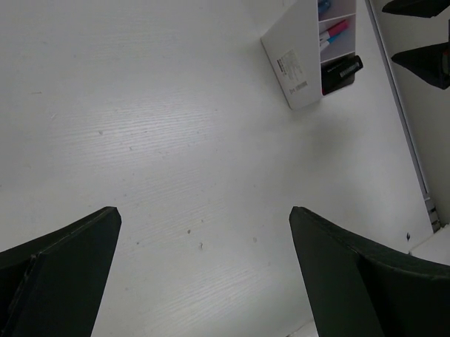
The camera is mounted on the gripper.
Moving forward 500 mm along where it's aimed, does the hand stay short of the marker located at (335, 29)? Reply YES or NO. NO
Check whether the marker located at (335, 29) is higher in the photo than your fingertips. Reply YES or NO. YES
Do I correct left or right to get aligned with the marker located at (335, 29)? right
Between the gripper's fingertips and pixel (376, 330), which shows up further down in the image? pixel (376, 330)
